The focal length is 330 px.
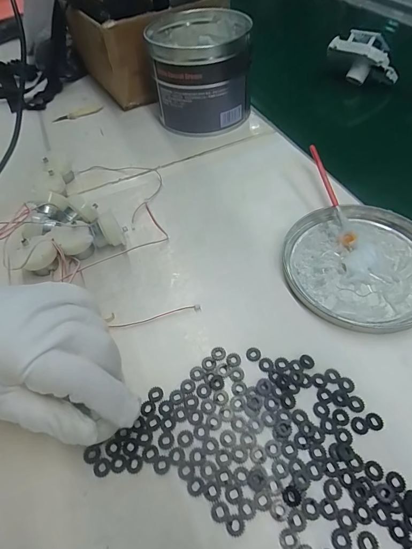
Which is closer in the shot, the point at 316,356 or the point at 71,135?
the point at 316,356

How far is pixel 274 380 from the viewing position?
23.3 cm

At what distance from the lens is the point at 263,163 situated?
1.262 feet

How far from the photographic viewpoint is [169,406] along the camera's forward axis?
0.23 metres

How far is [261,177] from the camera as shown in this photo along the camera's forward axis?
14.56 inches

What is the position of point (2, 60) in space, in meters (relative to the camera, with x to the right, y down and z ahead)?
(-0.346, -0.363, 0.559)

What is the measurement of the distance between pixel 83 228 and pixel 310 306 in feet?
0.70

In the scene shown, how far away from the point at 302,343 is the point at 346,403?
0.162ft

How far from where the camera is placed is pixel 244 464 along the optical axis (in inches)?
8.03

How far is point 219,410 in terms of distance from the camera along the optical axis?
22.4cm

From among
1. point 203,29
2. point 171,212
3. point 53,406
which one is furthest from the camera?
point 203,29

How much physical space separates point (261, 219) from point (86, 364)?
0.21m

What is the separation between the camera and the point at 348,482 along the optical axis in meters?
0.19

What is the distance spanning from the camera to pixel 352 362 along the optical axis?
23.7 cm

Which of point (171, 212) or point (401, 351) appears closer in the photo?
point (401, 351)

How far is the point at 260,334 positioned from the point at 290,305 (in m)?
0.04

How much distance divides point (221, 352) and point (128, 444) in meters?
0.09

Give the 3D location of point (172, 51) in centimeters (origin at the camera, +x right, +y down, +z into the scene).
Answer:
(-3.7, -24.5, 36.1)

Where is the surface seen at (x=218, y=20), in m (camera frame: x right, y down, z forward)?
(0.017, -0.334, 0.433)

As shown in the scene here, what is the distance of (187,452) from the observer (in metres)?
0.21

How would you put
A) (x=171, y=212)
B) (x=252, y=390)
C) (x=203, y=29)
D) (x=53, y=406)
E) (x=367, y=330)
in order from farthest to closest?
(x=203, y=29)
(x=171, y=212)
(x=367, y=330)
(x=252, y=390)
(x=53, y=406)

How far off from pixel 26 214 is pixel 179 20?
0.33 meters

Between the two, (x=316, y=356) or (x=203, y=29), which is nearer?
(x=316, y=356)
